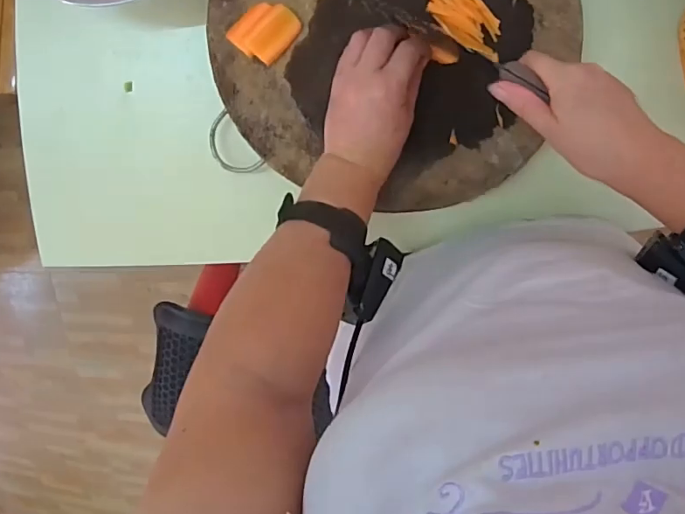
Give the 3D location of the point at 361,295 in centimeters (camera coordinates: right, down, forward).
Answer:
(1.4, 3.0, 41.6)

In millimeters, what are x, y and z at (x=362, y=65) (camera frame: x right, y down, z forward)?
(15, -149, 402)

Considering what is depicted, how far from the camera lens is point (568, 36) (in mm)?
427

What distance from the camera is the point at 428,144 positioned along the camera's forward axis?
0.470 m

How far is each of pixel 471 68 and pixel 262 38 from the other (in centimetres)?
18.7

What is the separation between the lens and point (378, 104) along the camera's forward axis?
401 mm

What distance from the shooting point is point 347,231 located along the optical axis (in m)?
0.398

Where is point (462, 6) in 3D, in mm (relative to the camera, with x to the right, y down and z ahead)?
(104, -217, 423)

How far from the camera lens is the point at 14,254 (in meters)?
1.335

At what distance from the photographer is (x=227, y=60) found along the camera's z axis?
0.447 meters

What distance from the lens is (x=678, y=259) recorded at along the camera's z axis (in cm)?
32.9

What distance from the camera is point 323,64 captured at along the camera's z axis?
452 mm

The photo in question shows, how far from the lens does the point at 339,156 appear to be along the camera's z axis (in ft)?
1.401
